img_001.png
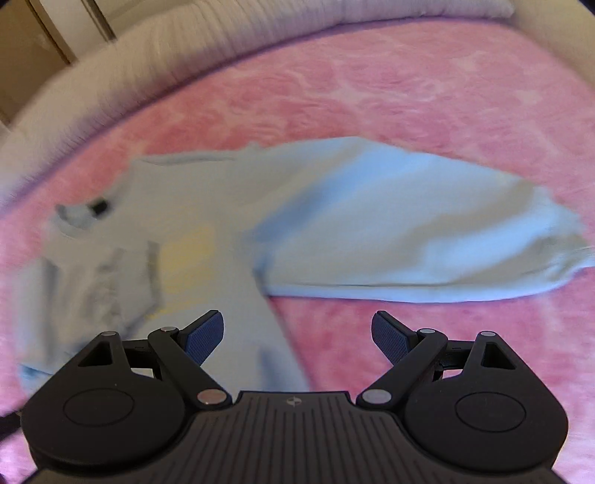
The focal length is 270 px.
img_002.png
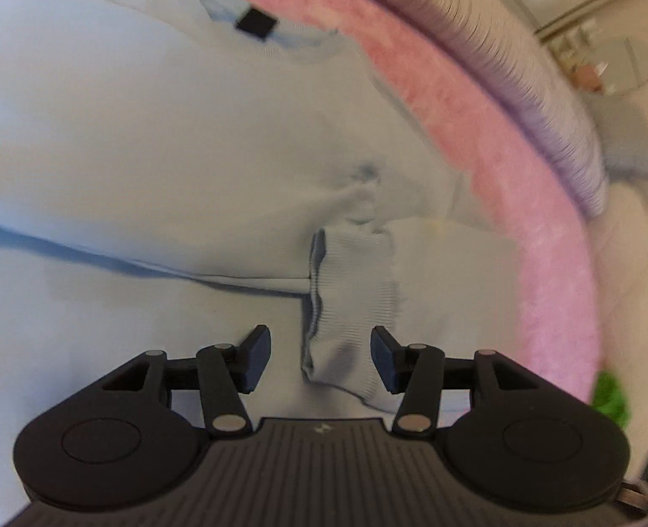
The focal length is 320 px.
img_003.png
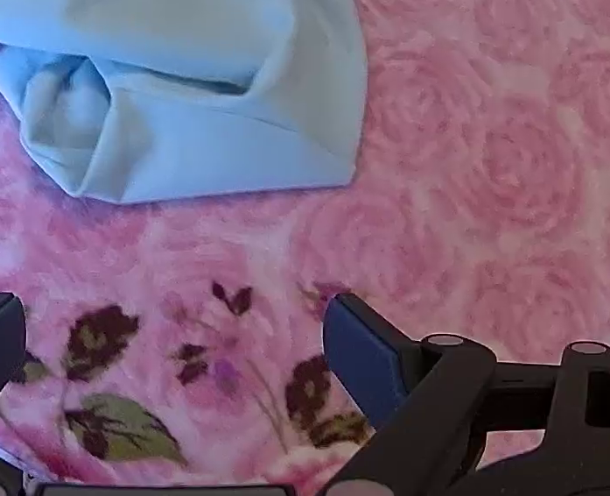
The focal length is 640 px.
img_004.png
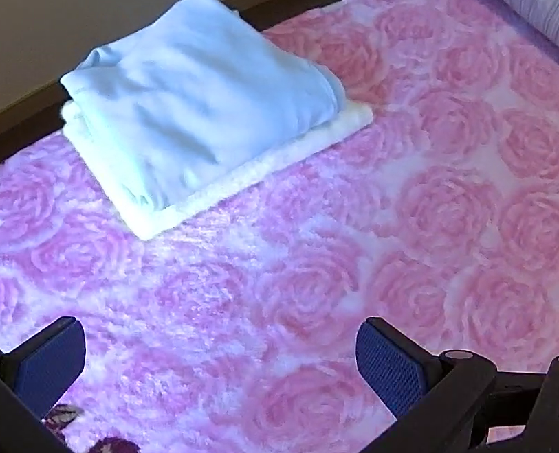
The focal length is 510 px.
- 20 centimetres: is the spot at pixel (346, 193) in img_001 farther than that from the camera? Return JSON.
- {"result": true}
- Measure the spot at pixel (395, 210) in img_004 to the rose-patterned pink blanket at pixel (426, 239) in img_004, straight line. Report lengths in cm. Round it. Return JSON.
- {"result_cm": 5}
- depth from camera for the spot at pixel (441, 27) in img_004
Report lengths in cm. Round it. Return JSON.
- {"result_cm": 78}
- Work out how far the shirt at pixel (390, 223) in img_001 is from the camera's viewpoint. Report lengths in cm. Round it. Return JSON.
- {"result_cm": 25}
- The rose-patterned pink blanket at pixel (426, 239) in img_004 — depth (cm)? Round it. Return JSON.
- {"result_cm": 58}
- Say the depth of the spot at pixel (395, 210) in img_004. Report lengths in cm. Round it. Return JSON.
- {"result_cm": 61}
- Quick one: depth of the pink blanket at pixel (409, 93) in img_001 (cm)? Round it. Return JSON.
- {"result_cm": 32}
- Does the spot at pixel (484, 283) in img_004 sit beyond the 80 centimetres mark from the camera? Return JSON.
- {"result": false}
